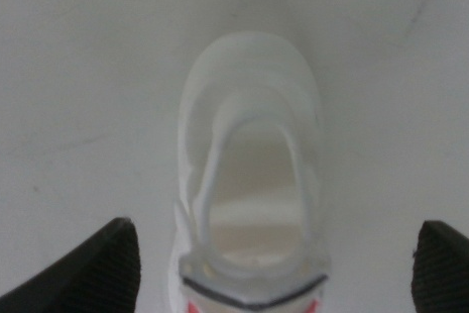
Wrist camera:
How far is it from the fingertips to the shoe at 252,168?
45 mm
